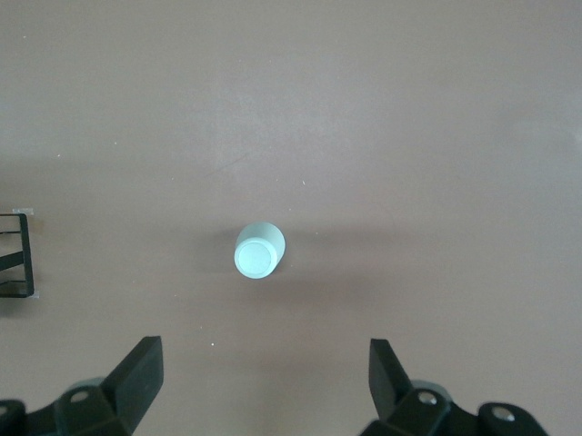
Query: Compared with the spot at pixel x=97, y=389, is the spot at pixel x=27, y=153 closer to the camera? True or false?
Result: false
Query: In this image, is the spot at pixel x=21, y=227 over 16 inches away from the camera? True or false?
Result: true
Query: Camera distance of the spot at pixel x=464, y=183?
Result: about 20.9 inches
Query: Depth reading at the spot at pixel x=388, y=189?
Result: about 21.0 inches
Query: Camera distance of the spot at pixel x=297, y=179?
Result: about 20.9 inches
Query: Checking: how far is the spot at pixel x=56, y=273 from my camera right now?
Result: about 21.6 inches
